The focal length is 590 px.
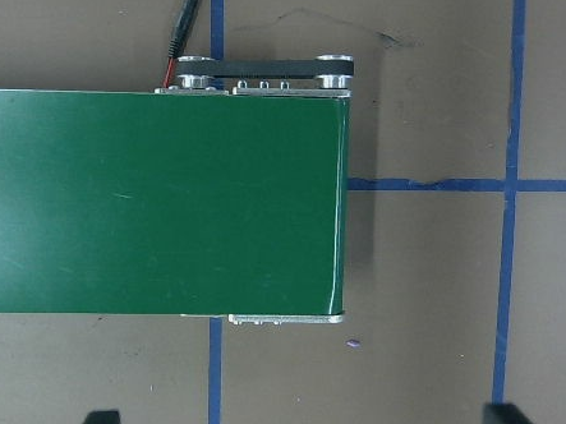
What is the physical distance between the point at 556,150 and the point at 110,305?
36.9 centimetres

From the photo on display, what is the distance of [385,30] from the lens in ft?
1.52

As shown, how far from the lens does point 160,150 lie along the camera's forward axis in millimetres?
391

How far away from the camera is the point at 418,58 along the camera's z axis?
18.44 inches

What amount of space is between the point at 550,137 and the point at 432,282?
151 mm

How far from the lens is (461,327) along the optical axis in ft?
1.64

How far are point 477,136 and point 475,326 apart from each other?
0.16m

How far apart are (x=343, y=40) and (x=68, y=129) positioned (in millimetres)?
219

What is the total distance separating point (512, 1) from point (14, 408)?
0.51 metres

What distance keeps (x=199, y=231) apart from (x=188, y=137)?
64mm

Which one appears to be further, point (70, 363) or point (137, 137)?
point (70, 363)

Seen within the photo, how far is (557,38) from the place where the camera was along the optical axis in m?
0.48

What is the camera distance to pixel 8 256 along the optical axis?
1.276ft

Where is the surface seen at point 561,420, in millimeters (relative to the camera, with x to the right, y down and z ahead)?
(238, 179, 521)

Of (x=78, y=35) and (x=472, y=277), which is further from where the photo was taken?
(x=472, y=277)

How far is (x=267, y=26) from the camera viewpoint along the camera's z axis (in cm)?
45.3

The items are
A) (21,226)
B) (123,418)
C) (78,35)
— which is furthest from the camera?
(123,418)

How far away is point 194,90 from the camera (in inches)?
15.28

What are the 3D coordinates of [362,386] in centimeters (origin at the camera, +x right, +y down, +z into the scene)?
(6.6, 14.5, 49.9)

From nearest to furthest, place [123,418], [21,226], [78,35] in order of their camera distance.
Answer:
[21,226] → [78,35] → [123,418]

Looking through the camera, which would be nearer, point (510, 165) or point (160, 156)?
point (160, 156)

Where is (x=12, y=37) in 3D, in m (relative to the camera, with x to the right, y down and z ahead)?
(-0.205, -0.132, 0.435)

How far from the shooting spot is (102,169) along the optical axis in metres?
0.39
